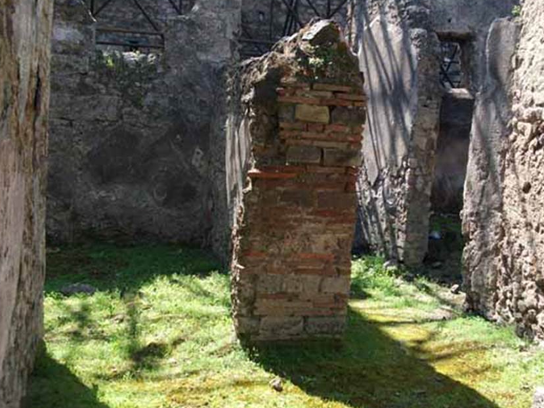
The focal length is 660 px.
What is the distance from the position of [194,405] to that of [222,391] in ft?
0.82

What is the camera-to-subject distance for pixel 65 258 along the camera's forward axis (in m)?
7.86

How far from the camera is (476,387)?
421 centimetres

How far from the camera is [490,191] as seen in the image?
5517mm

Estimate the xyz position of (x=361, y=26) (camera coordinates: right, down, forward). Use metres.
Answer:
(1.20, -2.37, 8.81)

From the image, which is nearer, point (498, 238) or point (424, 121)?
point (498, 238)

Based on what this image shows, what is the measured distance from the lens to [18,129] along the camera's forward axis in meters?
2.90

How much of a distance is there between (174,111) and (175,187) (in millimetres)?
997

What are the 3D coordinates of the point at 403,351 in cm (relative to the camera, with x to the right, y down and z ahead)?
(96, 108, 488)

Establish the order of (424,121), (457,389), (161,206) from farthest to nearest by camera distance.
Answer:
1. (161,206)
2. (424,121)
3. (457,389)

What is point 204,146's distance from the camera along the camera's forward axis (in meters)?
8.83

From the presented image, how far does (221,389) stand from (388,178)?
14.7 feet

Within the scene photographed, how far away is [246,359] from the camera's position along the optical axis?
14.9ft

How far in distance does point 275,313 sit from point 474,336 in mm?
1632

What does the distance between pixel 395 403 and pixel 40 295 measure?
2.34 metres

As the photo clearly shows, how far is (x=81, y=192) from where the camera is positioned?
8450mm

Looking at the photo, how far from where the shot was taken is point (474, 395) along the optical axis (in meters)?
4.09

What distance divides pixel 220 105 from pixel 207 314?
3211mm

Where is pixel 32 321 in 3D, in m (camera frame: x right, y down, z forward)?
(-1.43, 0.70, 4.01)

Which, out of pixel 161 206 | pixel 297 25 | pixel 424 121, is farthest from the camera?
pixel 297 25

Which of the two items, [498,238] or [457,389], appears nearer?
[457,389]

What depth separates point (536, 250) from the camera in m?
4.79

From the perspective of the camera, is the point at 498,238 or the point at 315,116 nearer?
the point at 315,116
